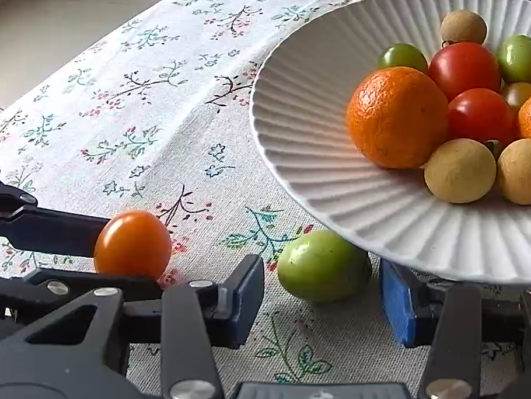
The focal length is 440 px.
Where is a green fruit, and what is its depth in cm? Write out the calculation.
Location: (323, 266)
Opposite edges: (285, 246), (359, 292)
Size in pixels = √((359 − 285)² + (292 − 246)²) = 87 px
True size ≈ 3.1 cm
Distance from the camera = focal length × true size ÷ size in pixels = 440 × 3.1 ÷ 87 = 15.7 cm
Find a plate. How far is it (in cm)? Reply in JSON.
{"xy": [299, 139], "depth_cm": 17.6}
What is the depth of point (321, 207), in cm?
13.9
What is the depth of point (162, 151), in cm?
22.7
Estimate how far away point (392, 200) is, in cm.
15.7
